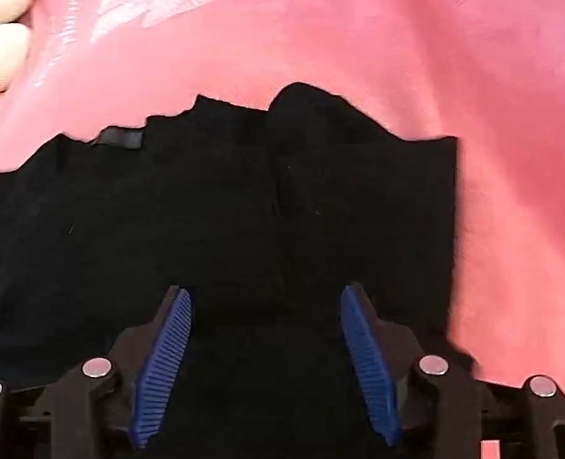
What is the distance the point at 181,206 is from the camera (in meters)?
0.201

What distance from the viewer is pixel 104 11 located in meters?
0.488

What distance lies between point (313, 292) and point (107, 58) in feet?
1.276

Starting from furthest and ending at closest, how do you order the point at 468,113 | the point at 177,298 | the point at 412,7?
the point at 412,7
the point at 468,113
the point at 177,298

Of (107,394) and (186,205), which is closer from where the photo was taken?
(107,394)

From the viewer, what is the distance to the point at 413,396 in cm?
7.4

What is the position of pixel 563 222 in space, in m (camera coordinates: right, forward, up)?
(0.163, 0.180, 0.000)

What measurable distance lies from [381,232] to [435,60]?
0.152 m

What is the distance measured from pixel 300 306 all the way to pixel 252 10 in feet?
1.026

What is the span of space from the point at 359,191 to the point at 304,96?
66 mm

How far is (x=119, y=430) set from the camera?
0.064 metres

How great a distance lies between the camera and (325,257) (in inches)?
6.85

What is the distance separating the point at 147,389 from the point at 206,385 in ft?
0.278

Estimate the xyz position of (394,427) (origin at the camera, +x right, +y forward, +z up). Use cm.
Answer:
(2.3, 6.9, -4.1)

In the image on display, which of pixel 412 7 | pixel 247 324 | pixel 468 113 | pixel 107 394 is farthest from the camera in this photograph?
pixel 412 7

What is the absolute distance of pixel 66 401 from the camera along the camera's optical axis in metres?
0.067

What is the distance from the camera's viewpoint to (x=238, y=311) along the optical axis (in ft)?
0.541

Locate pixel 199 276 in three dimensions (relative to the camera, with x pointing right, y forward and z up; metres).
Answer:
(-0.039, 0.178, -0.022)

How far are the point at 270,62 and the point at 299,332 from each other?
0.719 ft

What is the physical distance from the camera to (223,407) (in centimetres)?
15.0

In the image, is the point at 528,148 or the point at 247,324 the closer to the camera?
the point at 247,324

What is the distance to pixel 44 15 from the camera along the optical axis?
56.2 cm

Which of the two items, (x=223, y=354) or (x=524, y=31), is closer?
(x=223, y=354)
